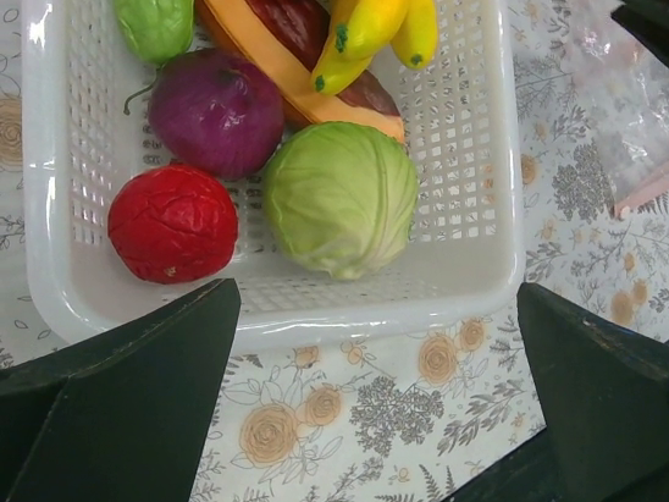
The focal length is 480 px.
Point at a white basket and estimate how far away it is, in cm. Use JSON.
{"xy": [459, 271], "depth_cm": 32.1}
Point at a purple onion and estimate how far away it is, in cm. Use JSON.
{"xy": [215, 106], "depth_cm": 25.7}
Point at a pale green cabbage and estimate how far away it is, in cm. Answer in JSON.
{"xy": [339, 189], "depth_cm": 26.5}
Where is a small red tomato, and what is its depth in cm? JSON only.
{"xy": [172, 218], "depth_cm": 23.4}
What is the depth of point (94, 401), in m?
0.076
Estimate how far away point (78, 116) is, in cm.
20.9
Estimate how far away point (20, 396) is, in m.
0.062
